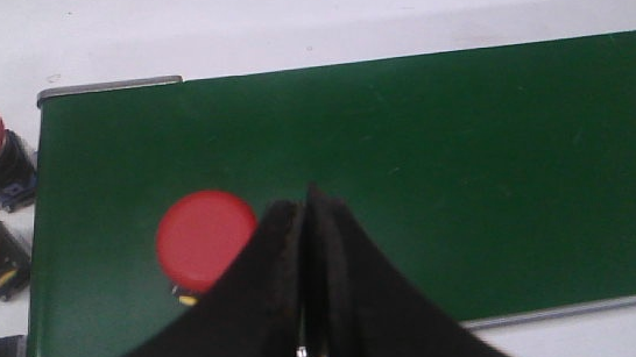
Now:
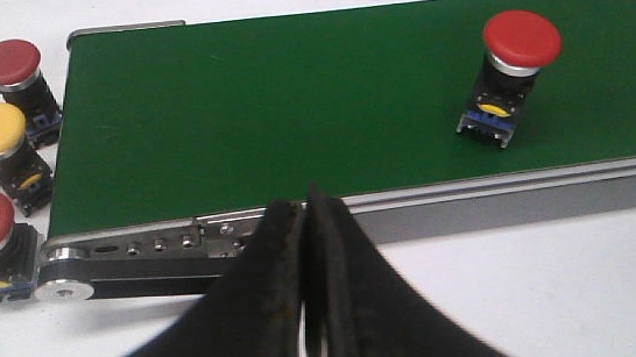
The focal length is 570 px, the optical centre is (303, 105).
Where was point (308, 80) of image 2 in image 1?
[328, 169]
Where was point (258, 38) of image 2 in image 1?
[267, 105]
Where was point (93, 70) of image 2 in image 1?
[69, 150]
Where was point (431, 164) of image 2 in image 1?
[474, 296]
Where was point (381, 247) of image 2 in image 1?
hidden
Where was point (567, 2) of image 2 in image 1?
out of view
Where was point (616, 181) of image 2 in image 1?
out of view
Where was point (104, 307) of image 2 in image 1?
out of view
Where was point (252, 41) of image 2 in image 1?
[260, 108]
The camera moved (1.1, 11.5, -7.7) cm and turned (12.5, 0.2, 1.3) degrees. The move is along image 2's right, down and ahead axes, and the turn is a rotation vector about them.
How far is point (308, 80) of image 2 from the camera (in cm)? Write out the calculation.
Match in image 1: (328, 169)
Lens distortion: small
Without the rotation = (328, 169) rotated by (-12.5, -0.2, -1.3) degrees = (330, 300)
Disparity in y = 300 - 80 = 220 px
Pixels from centre = 300 - 105 = 195 px
Depth = (focal length · move down - pixels from centre · move ahead) / disparity = (570 · 11.5 - 195 · (-7.7)) / 220 = (6555 - (-1501.5)) / 220 = 8056.5 / 220 = 36.6 cm
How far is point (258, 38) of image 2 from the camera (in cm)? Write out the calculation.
Match in image 1: (267, 105)
Lens distortion: small
Without the rotation = (267, 105) rotated by (-12.5, -0.2, -1.3) degrees = (266, 232)
Disparity in y = 232 - 38 = 194 px
Pixels from centre = 232 - 105 = 127 px
Depth = (focal length · move down - pixels from centre · move ahead) / disparity = (570 · 11.5 - 127 · (-7.7)) / 194 = (6555 - (-977.9)) / 194 = 7532.9 / 194 = 38.8 cm
